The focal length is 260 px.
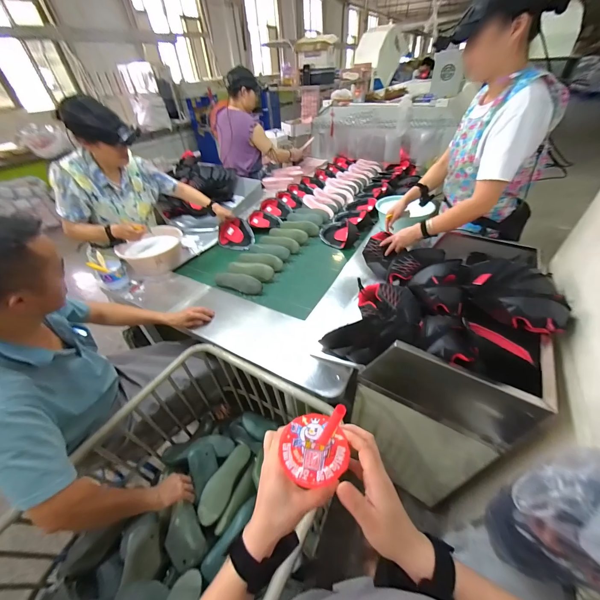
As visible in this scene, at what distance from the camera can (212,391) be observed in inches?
43.06

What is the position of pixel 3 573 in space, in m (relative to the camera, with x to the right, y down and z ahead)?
(-1.191, 1.099, 1.046)

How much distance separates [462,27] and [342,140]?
1866 millimetres

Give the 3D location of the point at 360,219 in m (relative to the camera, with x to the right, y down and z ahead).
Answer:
(0.367, -0.486, 1.571)

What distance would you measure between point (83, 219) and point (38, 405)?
949mm

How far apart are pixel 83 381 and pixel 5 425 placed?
0.761 ft

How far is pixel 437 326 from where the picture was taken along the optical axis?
2.176ft

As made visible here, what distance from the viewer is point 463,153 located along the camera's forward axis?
945mm

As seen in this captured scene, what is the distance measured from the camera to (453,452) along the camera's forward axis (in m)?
0.792

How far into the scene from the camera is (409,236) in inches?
41.75

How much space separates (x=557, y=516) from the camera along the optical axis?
1.437 feet

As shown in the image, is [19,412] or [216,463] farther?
[216,463]

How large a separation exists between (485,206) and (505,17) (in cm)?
49.0

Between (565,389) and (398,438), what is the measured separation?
1.661 ft

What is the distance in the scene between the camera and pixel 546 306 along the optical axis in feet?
2.006

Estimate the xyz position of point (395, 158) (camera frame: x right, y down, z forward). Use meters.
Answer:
(0.868, -1.277, 2.356)

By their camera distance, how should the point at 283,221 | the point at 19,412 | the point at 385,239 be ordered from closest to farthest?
the point at 19,412 < the point at 385,239 < the point at 283,221

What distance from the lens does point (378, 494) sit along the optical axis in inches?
11.73

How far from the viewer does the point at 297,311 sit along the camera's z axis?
117.0cm

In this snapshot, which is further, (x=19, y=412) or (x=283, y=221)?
(x=283, y=221)

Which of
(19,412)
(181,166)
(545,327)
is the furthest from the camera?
(181,166)

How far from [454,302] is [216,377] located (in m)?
0.885

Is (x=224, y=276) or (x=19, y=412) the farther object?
(x=224, y=276)
